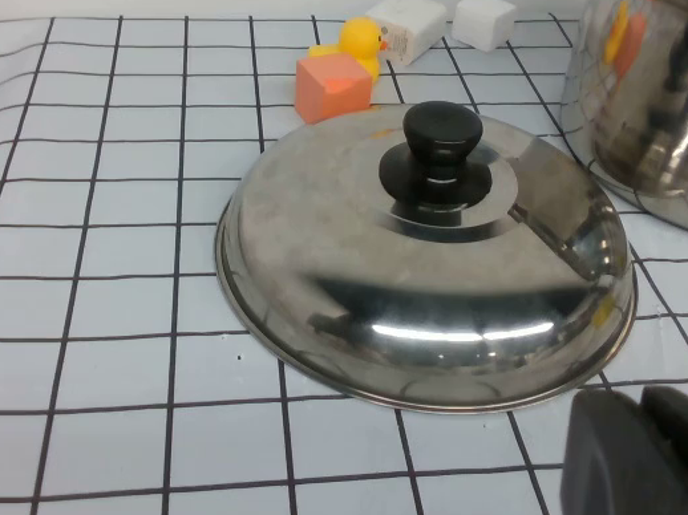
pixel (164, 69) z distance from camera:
55.6 cm
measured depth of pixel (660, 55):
41.3 cm
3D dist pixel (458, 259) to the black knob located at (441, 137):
5.4 cm
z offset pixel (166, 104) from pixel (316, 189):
14.1 cm
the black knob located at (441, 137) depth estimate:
35.2 cm
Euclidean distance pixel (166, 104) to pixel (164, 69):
4.6 cm
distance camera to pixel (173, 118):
50.9 cm
